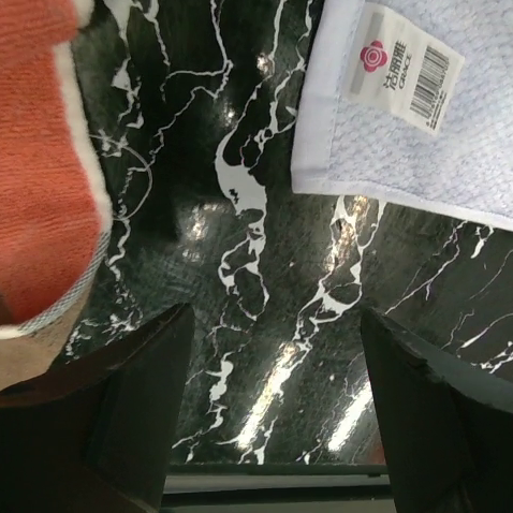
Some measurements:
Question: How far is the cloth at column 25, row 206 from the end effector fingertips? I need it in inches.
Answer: Roughly 3.7 in.

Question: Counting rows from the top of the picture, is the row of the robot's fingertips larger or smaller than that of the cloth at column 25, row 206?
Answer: Larger.

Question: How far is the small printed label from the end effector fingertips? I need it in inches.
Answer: Roughly 3.9 in.

